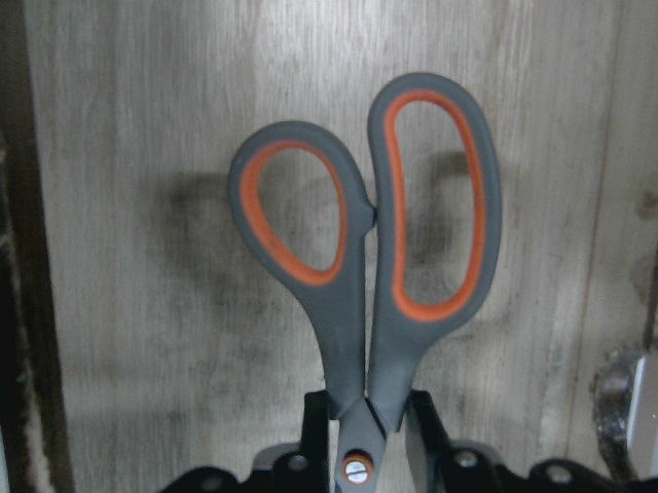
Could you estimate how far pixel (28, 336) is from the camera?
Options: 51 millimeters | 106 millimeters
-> 106 millimeters
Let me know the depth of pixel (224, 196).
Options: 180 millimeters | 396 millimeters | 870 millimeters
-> 180 millimeters
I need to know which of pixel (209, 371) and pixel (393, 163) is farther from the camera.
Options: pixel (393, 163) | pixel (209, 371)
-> pixel (209, 371)
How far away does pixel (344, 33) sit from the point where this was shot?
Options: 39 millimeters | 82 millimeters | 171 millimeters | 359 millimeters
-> 171 millimeters
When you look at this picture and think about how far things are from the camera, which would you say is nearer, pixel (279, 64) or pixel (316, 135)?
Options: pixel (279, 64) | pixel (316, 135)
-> pixel (316, 135)
